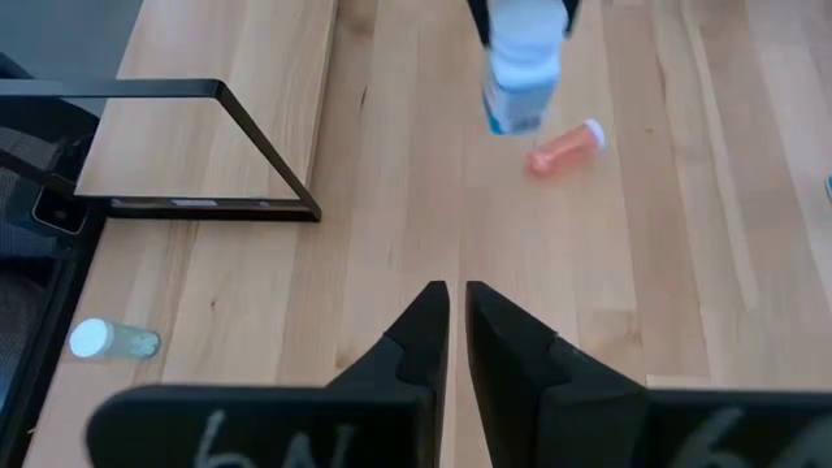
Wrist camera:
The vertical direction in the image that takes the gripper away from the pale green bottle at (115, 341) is up.
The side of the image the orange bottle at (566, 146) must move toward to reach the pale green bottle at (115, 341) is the left.
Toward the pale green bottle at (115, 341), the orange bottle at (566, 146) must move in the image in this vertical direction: down.
